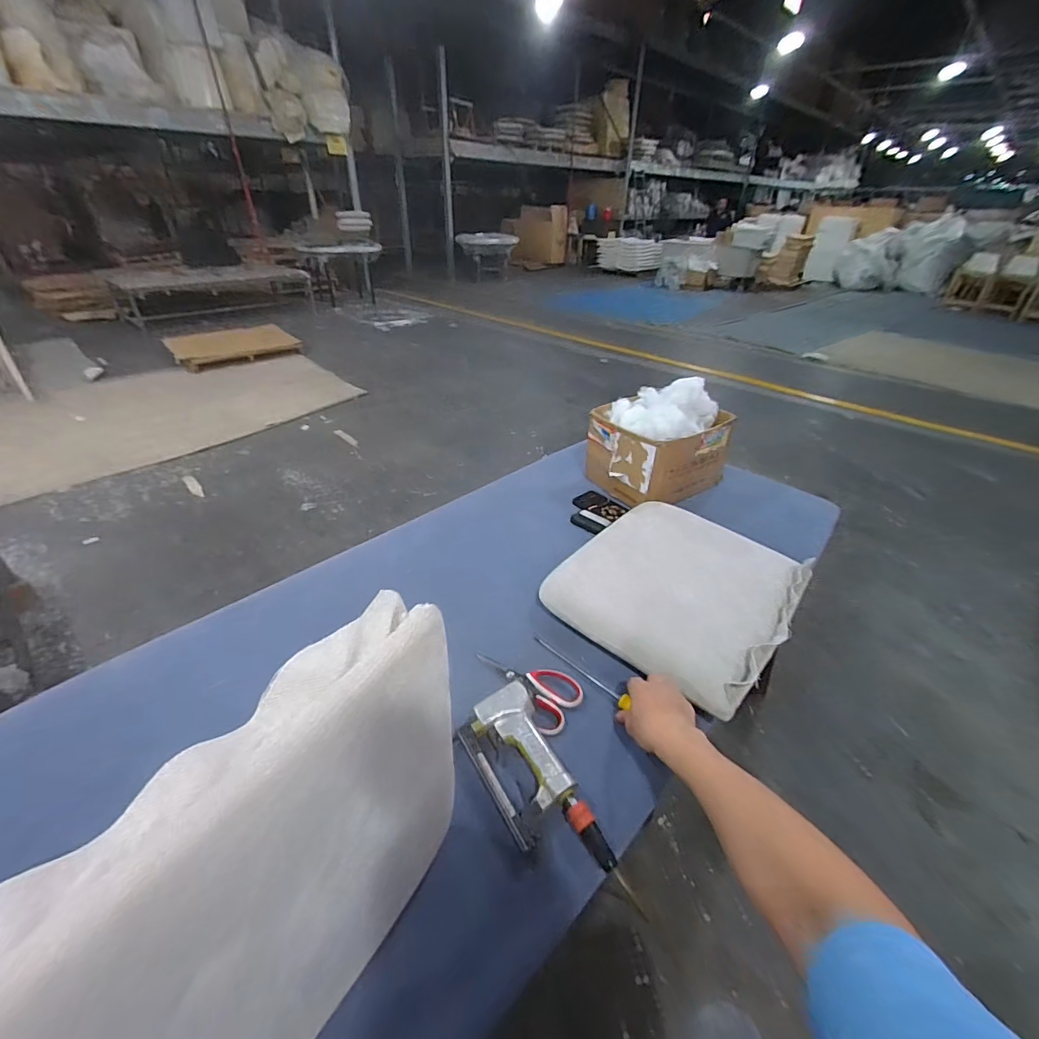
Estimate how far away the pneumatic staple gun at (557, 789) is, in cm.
59.9
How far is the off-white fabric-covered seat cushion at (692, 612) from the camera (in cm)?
86.6
